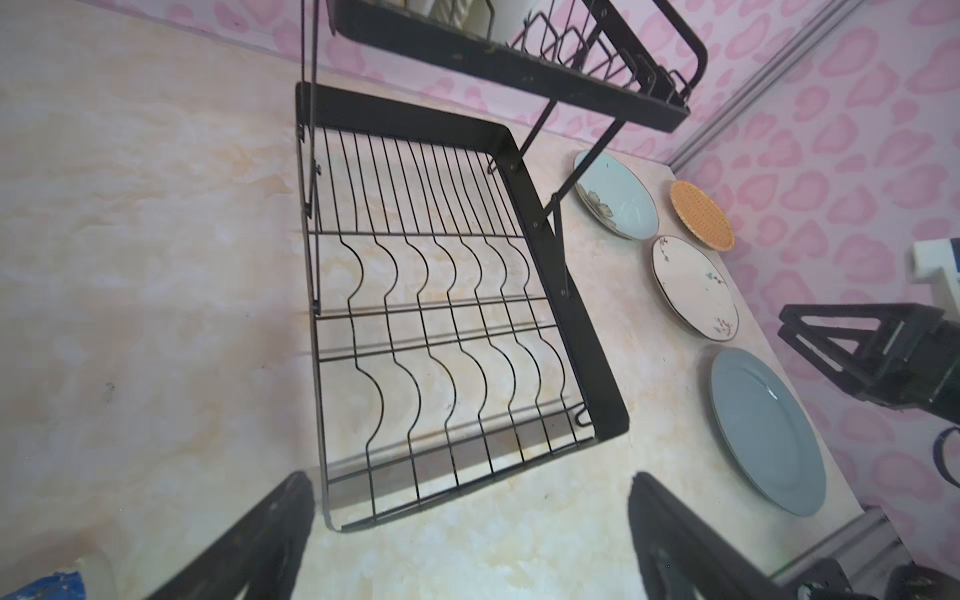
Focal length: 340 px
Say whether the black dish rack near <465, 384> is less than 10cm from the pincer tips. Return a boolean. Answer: false
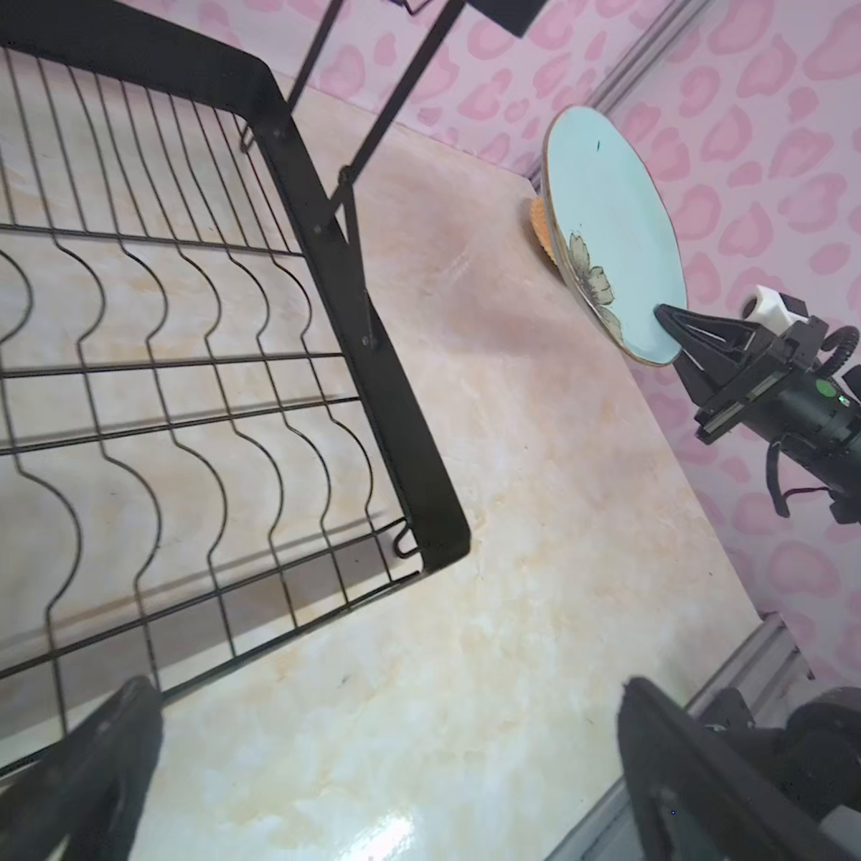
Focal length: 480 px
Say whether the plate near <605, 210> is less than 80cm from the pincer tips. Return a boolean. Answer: true
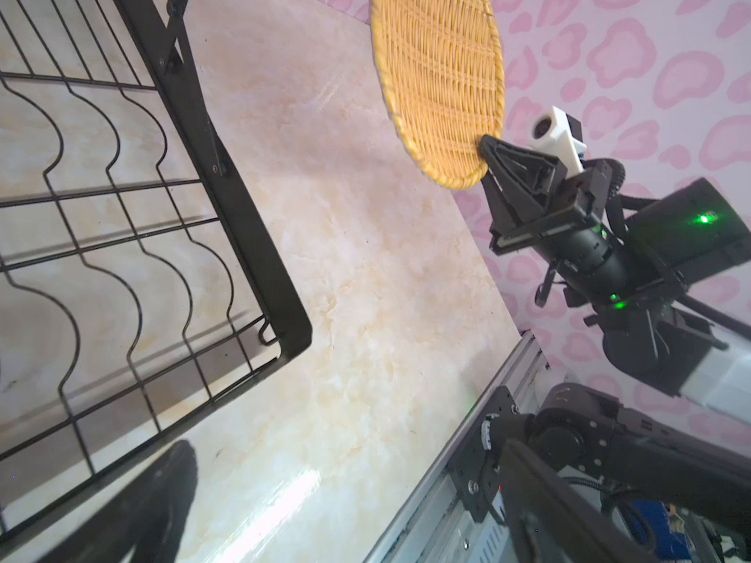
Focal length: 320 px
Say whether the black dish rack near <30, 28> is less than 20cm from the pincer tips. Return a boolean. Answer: false
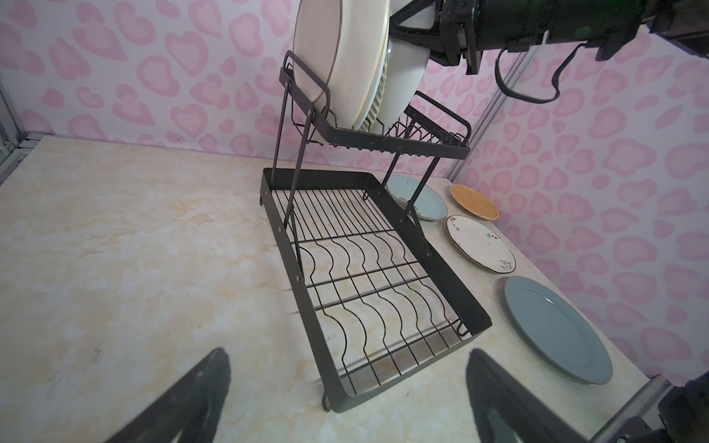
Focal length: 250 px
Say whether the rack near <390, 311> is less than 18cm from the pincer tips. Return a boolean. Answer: false
